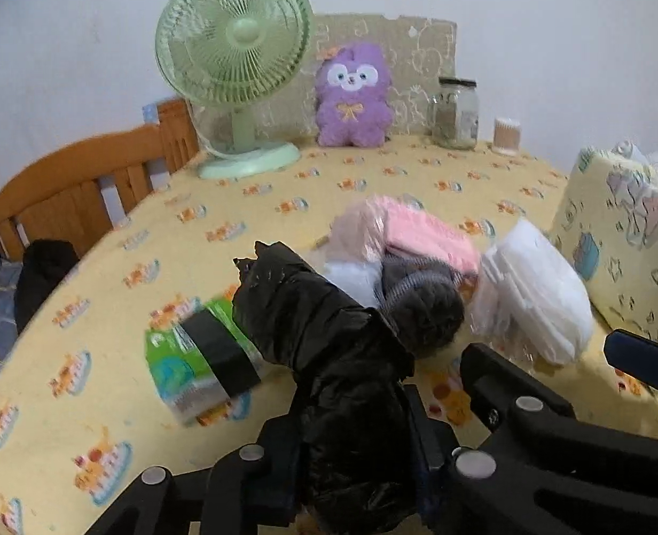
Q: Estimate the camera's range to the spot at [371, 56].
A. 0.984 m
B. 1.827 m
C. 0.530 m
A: C. 0.530 m
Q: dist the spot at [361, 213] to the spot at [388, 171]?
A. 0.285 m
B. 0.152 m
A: A. 0.285 m
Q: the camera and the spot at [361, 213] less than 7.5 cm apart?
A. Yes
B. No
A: B. No
